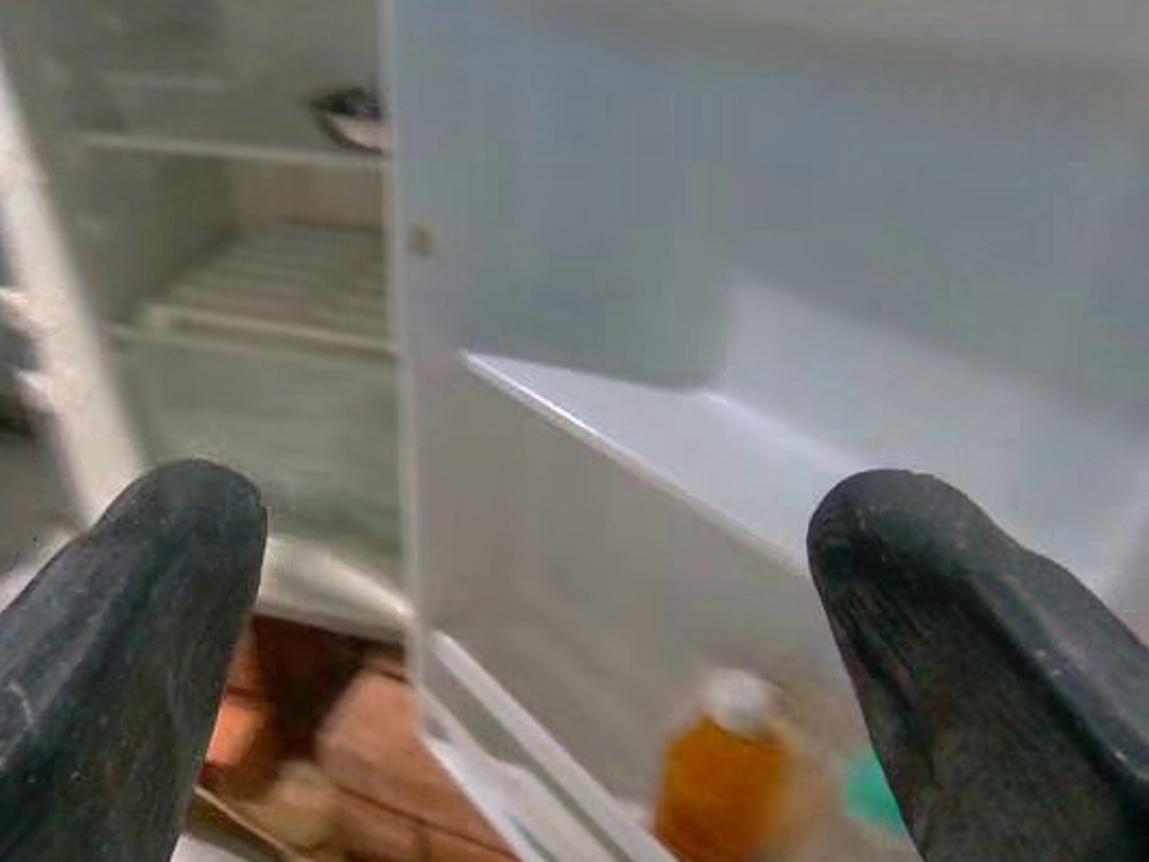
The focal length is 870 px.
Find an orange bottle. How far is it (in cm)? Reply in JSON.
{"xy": [723, 774], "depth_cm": 42.3}
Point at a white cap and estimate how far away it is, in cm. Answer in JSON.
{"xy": [738, 699], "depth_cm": 40.9}
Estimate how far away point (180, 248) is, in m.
0.89
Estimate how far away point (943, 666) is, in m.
0.08
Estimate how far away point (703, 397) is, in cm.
38.8
